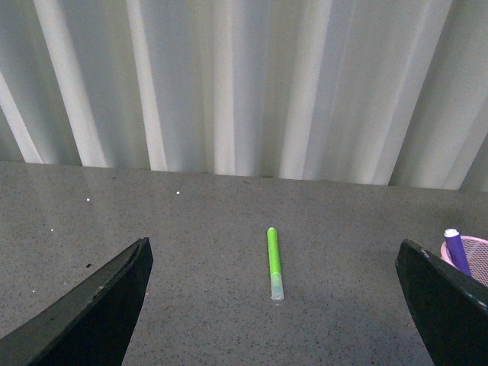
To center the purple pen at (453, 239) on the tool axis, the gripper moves 0.238 m to the right and 0.161 m down.
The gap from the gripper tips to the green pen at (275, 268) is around 0.350 m.
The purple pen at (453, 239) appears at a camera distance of 0.355 m.
